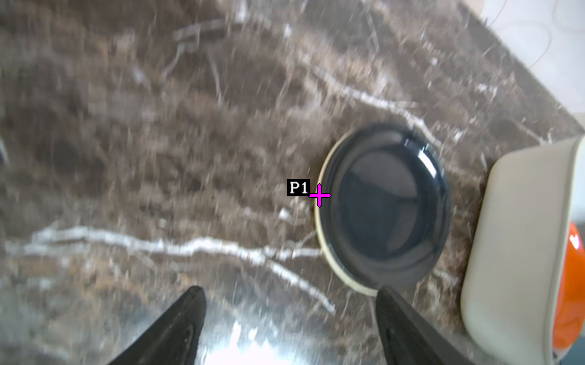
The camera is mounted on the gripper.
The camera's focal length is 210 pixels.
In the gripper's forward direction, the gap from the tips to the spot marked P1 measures 9cm.
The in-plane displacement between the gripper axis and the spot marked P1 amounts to 3cm to the right and 0cm up.
